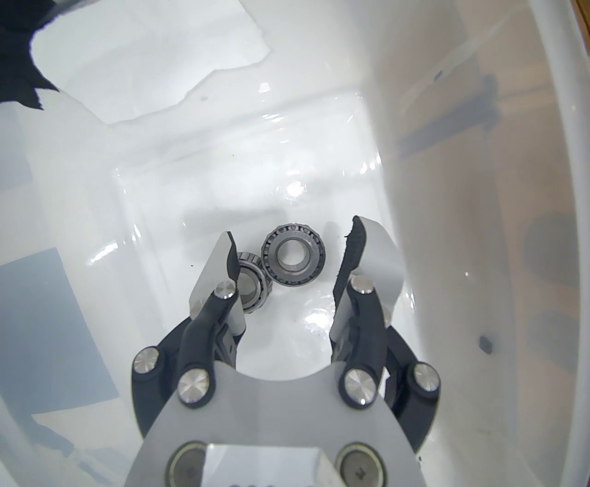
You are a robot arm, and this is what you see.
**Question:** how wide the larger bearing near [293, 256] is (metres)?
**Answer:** 0.038 m

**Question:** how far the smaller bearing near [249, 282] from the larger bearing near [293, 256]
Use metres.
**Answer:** 0.031 m

